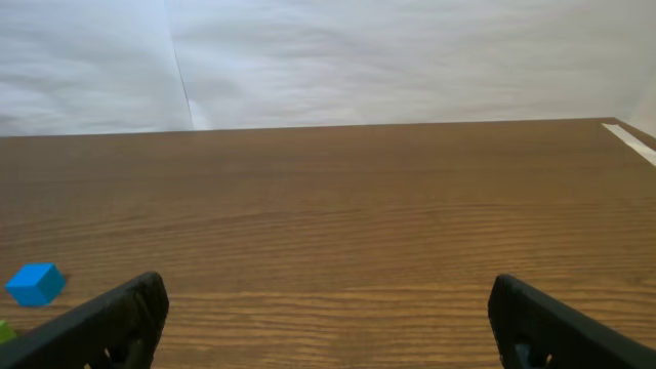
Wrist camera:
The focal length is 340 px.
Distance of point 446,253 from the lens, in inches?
13.8
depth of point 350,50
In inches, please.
22.6
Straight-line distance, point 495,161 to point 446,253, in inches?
9.4
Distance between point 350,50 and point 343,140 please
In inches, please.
6.1
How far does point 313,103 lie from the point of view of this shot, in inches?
24.6
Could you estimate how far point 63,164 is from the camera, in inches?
21.6
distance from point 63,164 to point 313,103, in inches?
17.0
